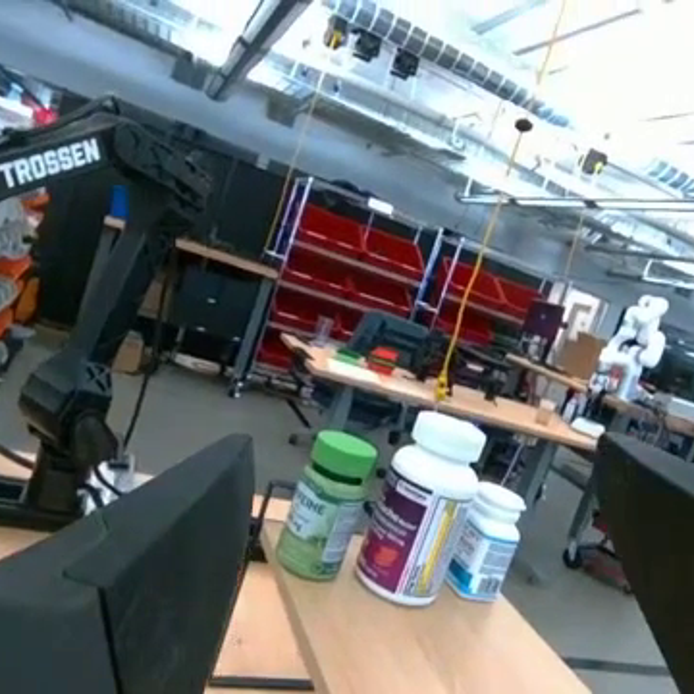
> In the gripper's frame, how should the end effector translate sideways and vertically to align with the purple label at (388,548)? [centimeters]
0.7cm right and 22.7cm down.
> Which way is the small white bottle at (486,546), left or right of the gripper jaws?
Right.
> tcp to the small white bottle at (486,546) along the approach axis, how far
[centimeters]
29.8cm.
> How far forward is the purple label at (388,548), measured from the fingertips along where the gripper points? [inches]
10.4in.
